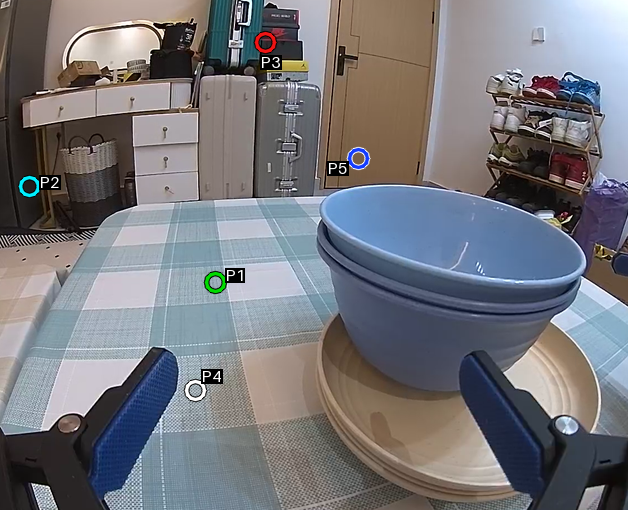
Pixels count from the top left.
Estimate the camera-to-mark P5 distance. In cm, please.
249 cm
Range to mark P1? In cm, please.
34 cm
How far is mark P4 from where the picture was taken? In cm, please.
21 cm
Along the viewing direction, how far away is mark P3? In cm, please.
161 cm
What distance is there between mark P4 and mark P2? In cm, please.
200 cm
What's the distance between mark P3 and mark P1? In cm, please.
175 cm
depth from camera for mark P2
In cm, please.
141 cm
